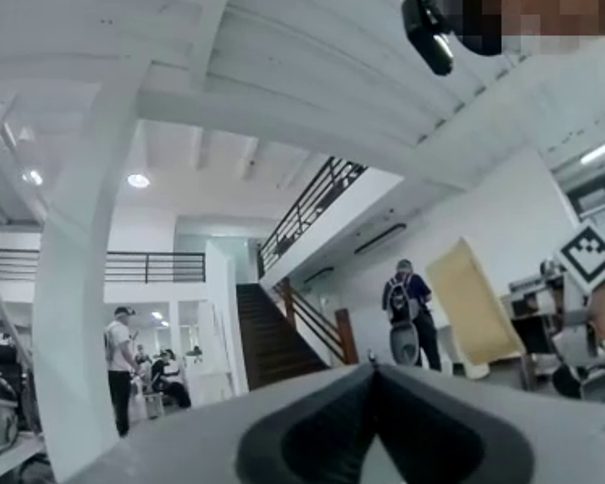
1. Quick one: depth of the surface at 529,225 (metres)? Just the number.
2.176
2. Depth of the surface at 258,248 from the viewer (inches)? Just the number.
301.3
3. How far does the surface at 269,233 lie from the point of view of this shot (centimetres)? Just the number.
894.4
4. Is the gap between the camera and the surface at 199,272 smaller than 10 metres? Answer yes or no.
yes
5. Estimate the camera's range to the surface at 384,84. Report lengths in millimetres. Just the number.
1631
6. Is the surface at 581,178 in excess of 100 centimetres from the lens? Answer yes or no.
yes
